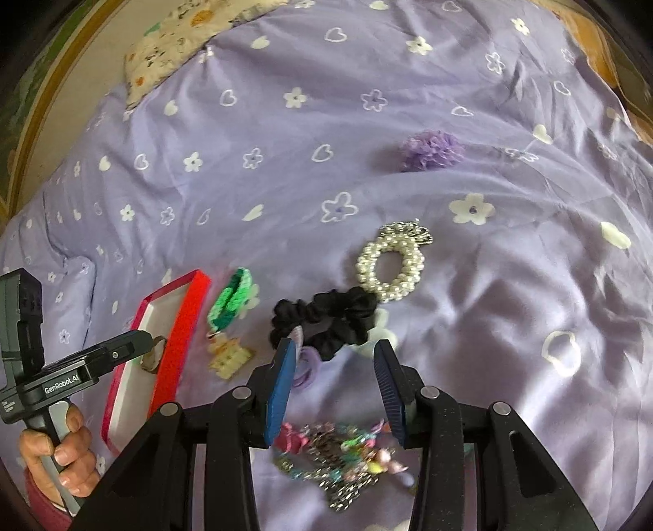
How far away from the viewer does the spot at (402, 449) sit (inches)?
4.6 inches

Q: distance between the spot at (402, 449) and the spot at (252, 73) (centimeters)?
56.8 centimeters

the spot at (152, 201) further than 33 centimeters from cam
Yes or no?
Yes

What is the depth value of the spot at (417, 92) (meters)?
0.311 meters

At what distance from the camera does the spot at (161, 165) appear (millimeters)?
407 millimeters

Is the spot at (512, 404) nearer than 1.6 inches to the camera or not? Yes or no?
No

